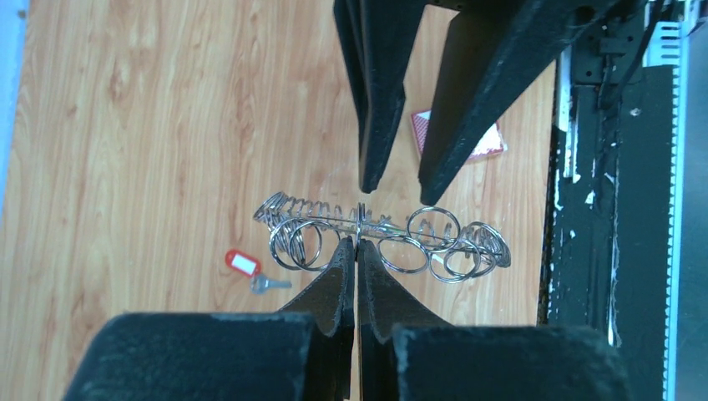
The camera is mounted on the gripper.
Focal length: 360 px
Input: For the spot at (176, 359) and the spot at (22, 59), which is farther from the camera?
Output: The spot at (22, 59)
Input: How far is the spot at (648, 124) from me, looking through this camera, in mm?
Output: 390 mm
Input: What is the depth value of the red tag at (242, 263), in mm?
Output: 441 mm
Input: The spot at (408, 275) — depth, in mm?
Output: 419 mm
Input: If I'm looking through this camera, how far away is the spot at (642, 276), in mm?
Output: 384 mm
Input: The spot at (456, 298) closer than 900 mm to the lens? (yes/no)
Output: Yes
